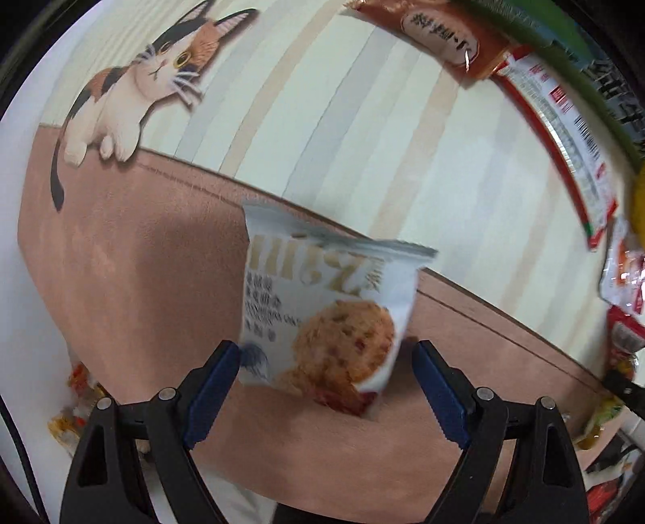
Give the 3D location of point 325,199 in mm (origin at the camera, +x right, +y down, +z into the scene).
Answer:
(2, -33, 110)

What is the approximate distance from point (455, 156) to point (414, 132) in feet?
0.076

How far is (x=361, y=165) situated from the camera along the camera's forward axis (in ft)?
0.343

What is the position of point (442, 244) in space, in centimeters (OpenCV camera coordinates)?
(5.8, -1.3, 10.7)

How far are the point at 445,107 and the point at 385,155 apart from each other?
45mm

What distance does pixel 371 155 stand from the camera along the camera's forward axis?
10.3cm

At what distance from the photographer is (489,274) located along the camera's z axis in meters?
0.107

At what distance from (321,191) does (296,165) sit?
1.8 cm

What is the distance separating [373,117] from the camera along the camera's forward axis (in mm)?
99

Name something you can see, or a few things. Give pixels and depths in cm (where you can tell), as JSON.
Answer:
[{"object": "white cookie packet", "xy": [322, 319]}, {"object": "cat-print mat", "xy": [282, 101], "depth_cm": 10.4}]

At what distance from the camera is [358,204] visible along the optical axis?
0.108 meters

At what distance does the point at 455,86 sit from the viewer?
0.291ft

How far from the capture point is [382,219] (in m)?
0.108

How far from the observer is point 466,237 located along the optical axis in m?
0.104
